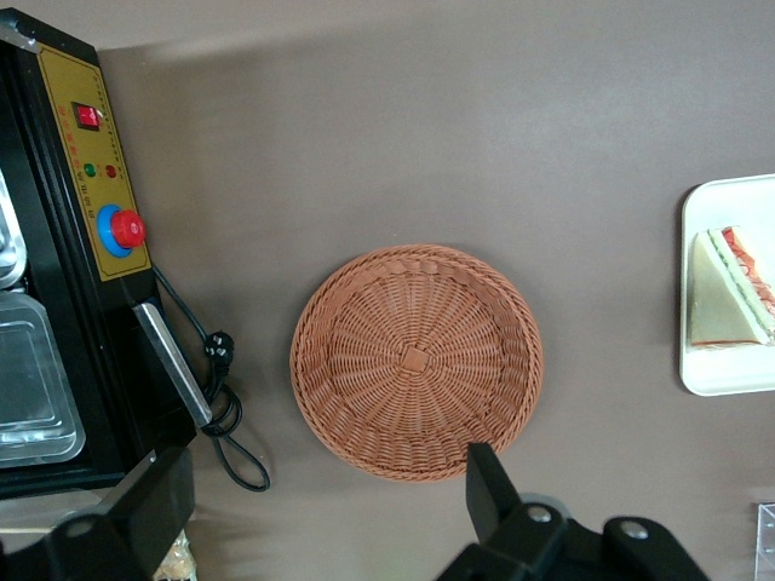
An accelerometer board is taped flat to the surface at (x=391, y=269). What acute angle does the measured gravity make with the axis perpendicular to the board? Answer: 49 degrees
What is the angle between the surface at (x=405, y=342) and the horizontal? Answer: 5 degrees
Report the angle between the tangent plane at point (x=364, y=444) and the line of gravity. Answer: 35 degrees
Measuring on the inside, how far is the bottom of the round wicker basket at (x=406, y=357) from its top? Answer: 0.045 m
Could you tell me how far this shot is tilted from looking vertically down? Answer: 12 degrees
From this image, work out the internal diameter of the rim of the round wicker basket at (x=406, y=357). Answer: 0.275 m
